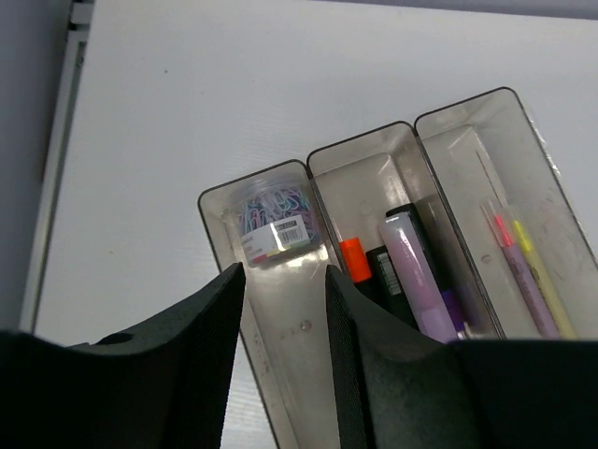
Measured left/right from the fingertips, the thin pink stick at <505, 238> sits 17.4 cm right.
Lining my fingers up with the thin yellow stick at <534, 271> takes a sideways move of 19.6 cm right.
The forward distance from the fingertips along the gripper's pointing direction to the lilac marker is 5.9 cm.
